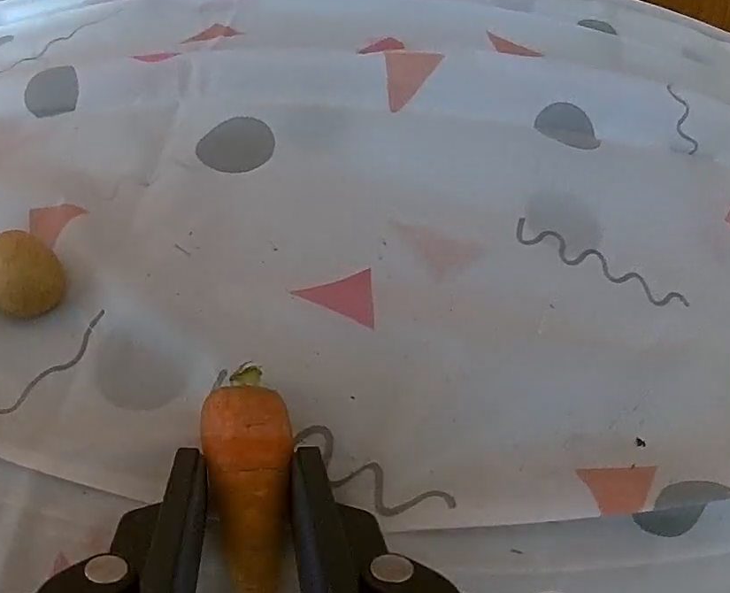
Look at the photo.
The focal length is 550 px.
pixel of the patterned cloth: (436, 234)
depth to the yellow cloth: not in this picture
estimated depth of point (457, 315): 157mm
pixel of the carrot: (249, 473)
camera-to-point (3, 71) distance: 247mm
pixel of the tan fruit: (20, 273)
